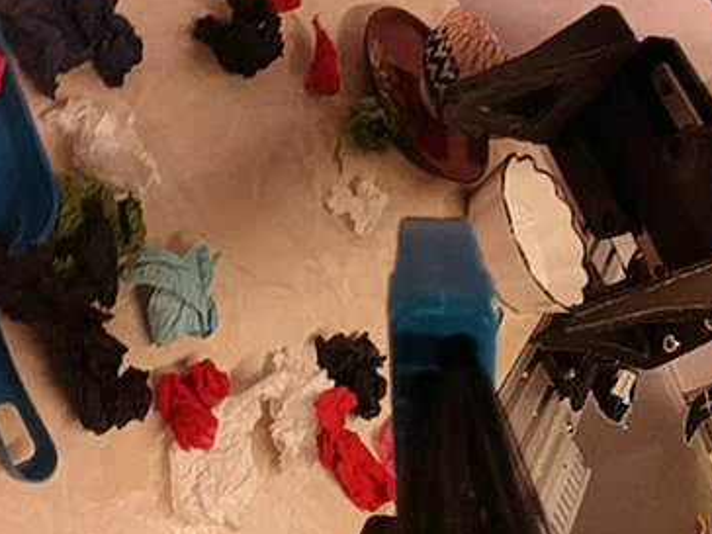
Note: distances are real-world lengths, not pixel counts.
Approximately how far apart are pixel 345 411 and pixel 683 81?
0.729 feet

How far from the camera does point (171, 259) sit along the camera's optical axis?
0.980 ft

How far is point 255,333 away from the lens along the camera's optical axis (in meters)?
0.34

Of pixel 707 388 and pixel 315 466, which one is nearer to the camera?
pixel 315 466

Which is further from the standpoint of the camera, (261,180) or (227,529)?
(261,180)

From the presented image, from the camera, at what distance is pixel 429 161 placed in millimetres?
504

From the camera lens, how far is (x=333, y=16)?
0.50m

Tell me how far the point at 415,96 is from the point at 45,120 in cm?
32.6

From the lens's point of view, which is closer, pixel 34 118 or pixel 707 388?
pixel 34 118

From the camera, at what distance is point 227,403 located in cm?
30.9

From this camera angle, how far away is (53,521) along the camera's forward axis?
233mm

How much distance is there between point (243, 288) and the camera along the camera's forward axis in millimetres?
348

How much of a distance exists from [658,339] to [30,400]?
0.717 ft

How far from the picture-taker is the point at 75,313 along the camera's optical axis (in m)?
0.25

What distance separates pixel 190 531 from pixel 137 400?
6.4cm

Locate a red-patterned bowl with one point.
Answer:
[400,83]

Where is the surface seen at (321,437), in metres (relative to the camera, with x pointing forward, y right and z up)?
(0.316, -0.017, -0.079)

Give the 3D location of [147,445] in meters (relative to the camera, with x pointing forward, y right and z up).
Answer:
(0.276, -0.088, -0.075)
